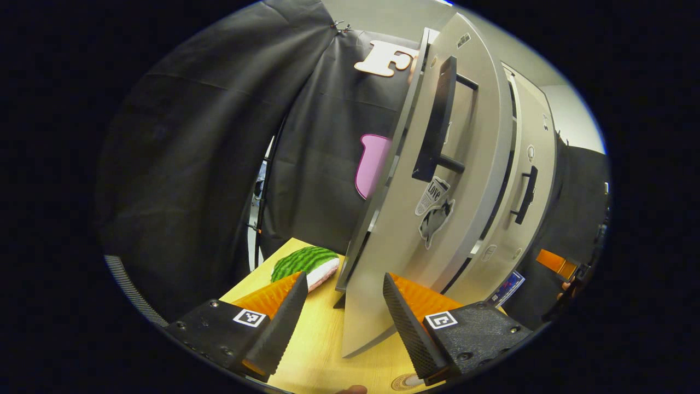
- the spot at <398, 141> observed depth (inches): 11.6
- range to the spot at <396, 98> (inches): 22.2
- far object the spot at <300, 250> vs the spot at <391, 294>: spot at <300, 250>
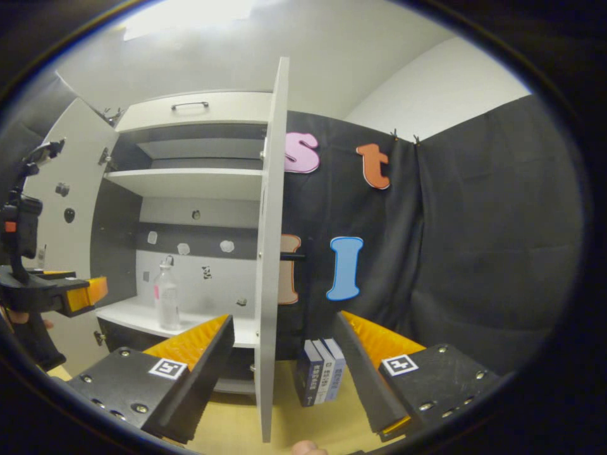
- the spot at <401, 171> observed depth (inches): 37.8
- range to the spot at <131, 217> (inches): 21.4
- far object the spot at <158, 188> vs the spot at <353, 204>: spot at <353, 204>
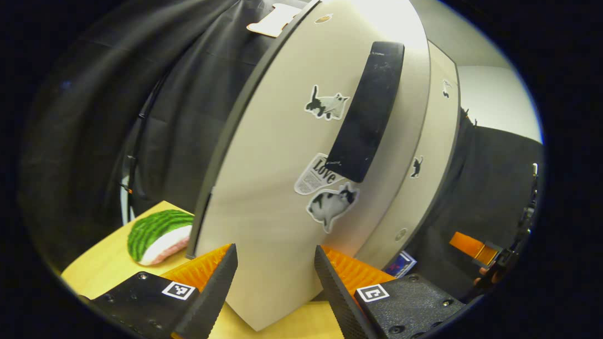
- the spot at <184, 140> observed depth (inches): 20.9
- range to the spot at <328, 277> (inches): 3.7
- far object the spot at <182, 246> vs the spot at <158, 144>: spot at <158, 144>
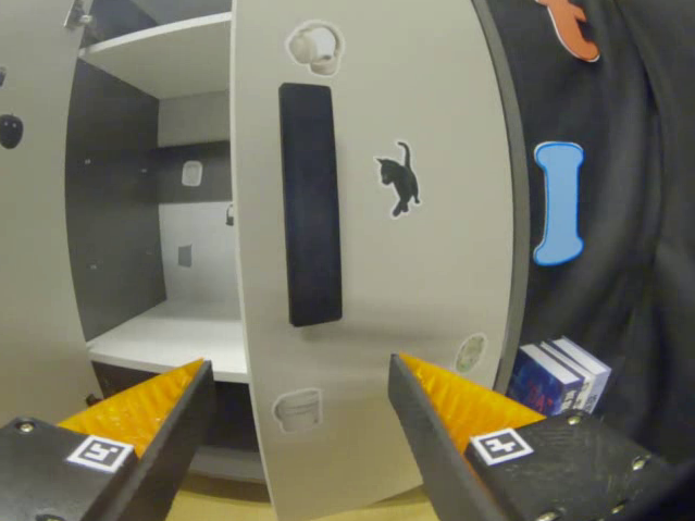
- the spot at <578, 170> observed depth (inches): 26.7
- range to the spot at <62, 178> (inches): 12.0
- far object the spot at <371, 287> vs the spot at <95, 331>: spot at <95, 331>
